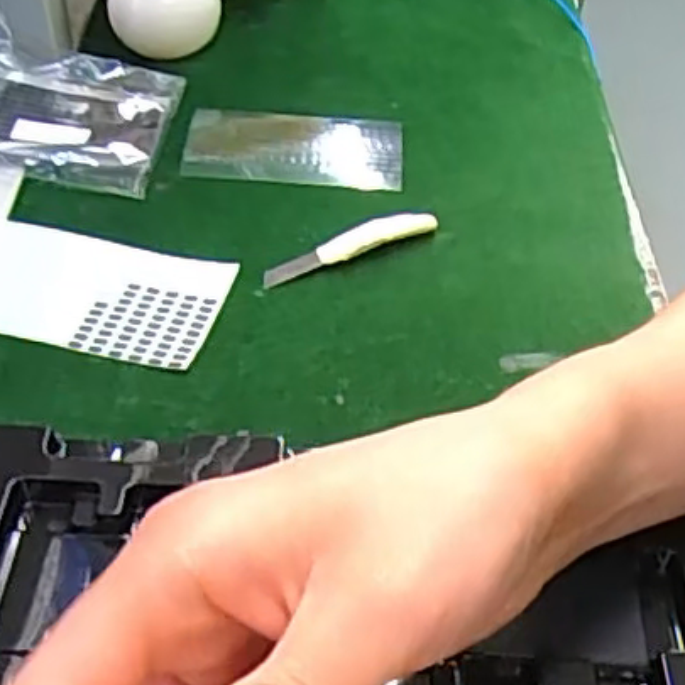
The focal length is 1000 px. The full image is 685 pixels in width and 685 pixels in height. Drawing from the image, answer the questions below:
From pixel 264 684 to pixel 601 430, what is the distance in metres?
0.10

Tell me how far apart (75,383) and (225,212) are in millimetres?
122

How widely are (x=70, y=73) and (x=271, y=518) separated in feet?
1.27

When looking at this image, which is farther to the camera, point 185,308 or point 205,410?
point 185,308

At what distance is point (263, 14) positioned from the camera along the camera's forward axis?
58.7 centimetres

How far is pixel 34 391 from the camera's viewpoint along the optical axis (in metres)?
0.39

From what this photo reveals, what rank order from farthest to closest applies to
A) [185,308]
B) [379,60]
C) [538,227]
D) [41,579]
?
[379,60]
[538,227]
[185,308]
[41,579]

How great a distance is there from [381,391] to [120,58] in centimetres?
25.4

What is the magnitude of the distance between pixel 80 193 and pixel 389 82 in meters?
0.19

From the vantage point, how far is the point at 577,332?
0.43 meters

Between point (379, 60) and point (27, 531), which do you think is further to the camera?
point (379, 60)

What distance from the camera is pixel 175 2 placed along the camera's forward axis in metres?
0.54

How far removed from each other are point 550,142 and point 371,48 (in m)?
0.13

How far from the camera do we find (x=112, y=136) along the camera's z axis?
1.617ft

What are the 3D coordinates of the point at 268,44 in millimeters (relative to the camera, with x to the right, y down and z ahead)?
(-42, -168, 567)

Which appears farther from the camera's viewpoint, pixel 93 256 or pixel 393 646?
pixel 93 256

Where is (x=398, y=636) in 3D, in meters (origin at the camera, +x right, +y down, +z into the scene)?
(0.011, 0.055, 0.186)

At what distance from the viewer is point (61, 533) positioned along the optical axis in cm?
30.7

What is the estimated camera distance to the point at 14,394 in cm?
38.4

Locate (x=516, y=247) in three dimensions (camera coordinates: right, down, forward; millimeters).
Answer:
(82, -44, 463)

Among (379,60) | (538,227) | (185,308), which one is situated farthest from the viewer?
(379,60)

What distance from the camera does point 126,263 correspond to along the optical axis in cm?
45.3

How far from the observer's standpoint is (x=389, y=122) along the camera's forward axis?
1.740 feet
